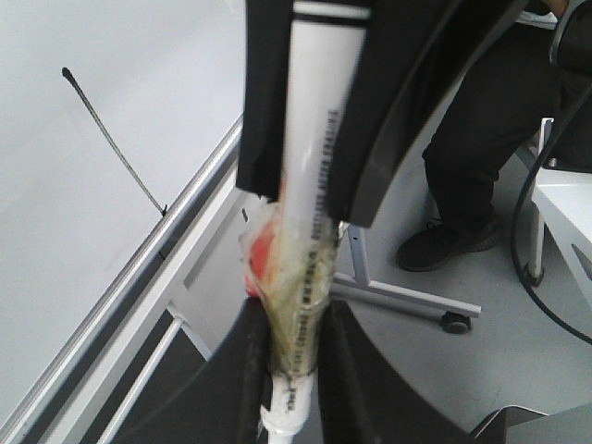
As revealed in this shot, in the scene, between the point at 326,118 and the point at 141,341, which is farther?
the point at 141,341

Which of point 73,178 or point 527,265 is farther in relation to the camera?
point 527,265

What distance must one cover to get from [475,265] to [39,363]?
3.828 feet

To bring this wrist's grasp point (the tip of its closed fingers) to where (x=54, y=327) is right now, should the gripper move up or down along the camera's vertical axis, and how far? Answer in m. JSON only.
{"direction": "down", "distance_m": 0.054}

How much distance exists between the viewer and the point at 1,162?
0.270 meters

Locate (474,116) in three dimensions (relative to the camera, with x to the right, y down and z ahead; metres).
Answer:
(0.357, -0.176, 0.924)

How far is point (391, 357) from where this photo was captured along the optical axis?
1.130m

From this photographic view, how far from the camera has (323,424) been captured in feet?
0.337

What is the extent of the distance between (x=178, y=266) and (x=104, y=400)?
0.406ft

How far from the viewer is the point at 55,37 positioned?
11.36 inches

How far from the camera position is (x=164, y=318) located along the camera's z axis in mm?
440

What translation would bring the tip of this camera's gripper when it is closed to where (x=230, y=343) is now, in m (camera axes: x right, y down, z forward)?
(-0.012, -0.006, -0.028)

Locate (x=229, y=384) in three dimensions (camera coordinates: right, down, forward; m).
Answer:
(-0.011, 0.030, 0.075)

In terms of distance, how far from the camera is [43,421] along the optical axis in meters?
0.329

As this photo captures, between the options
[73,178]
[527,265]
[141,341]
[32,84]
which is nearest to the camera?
[32,84]

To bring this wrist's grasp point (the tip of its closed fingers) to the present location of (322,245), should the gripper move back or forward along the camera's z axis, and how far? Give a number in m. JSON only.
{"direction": "back", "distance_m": 0.021}

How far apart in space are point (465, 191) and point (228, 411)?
1.049m

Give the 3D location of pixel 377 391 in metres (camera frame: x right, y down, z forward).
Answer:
(0.013, 0.031, 0.075)

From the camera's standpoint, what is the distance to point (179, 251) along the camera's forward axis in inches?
17.52

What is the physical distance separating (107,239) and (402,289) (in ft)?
3.116

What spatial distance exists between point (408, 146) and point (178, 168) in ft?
1.167

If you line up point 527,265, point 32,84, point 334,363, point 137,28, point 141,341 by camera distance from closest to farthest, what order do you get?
point 334,363 < point 32,84 < point 137,28 < point 141,341 < point 527,265

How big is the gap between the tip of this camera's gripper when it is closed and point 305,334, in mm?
15

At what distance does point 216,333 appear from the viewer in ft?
1.758

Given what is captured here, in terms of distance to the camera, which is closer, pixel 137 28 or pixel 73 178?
pixel 73 178

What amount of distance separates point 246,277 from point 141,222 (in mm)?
297

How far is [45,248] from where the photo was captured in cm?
30.6
